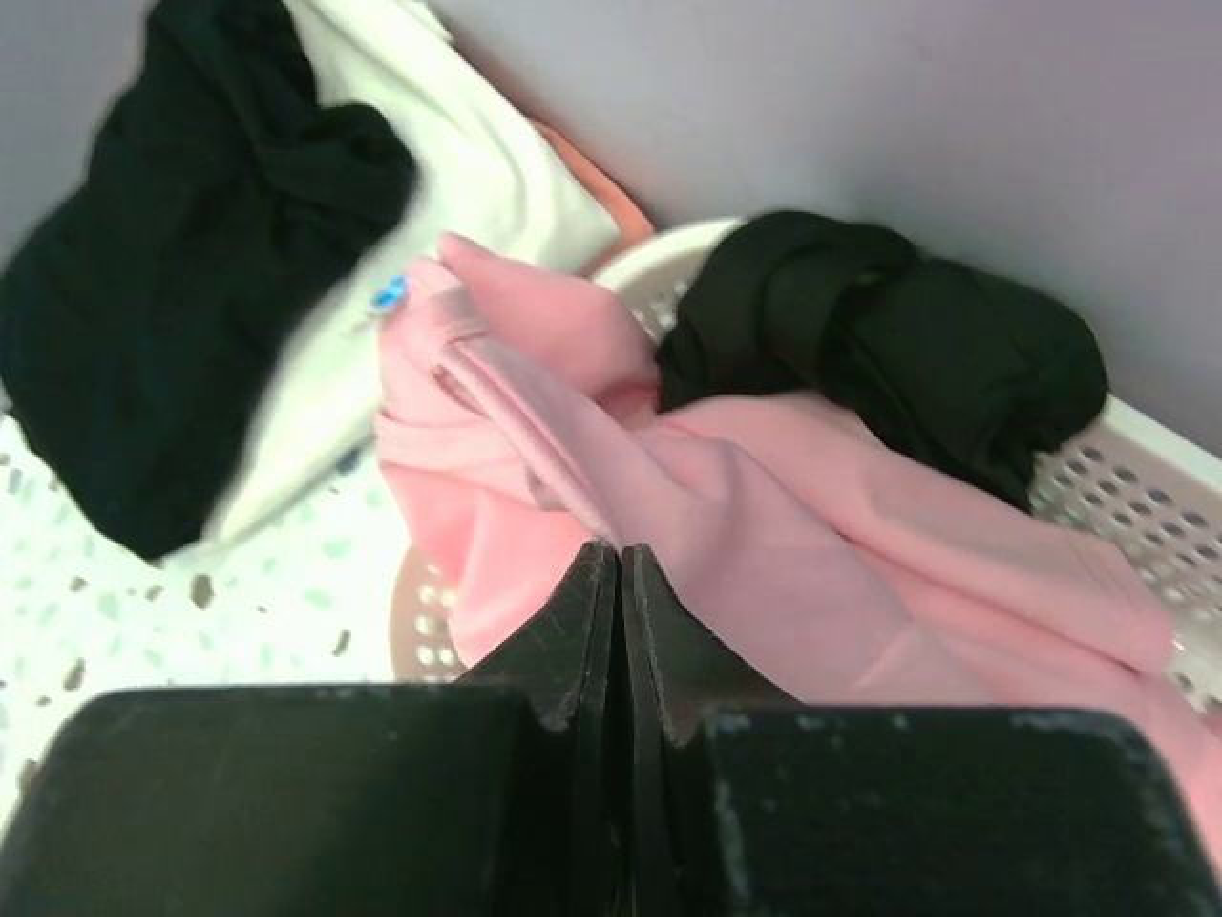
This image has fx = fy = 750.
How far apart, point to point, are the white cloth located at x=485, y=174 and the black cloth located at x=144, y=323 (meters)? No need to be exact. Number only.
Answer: 0.18
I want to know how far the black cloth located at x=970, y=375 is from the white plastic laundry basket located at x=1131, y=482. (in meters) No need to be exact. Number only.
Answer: 0.07
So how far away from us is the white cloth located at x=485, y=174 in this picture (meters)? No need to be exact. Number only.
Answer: 0.36
